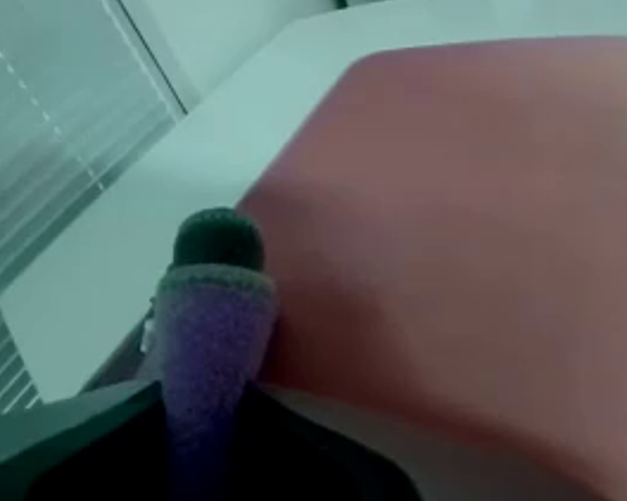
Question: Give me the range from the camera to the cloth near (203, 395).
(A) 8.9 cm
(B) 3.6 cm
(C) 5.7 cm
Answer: A

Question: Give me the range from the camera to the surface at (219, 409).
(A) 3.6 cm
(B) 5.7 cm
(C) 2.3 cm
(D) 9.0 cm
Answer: D

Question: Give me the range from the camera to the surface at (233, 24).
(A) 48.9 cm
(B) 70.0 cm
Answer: A

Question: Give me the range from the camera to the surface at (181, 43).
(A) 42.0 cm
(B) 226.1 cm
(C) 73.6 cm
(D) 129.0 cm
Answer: A

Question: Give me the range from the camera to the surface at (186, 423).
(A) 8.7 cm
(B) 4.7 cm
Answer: A

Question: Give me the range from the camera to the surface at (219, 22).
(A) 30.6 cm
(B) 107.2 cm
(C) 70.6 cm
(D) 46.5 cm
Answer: D

